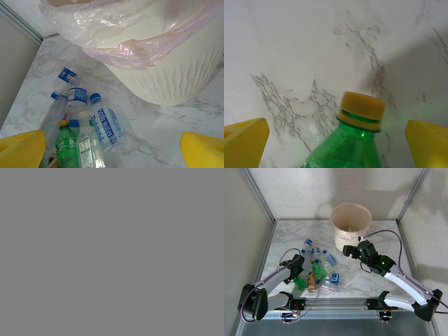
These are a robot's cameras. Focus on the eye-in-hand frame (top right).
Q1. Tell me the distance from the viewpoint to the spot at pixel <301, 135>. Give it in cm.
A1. 12.7 cm

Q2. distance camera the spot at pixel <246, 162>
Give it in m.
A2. 0.075 m

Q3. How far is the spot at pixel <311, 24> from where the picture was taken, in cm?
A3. 11.8 cm

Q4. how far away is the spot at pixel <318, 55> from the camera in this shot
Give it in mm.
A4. 120 mm

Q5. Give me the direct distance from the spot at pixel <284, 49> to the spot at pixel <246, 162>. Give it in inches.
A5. 3.4 in

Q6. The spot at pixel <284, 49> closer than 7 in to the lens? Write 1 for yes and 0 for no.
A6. 1

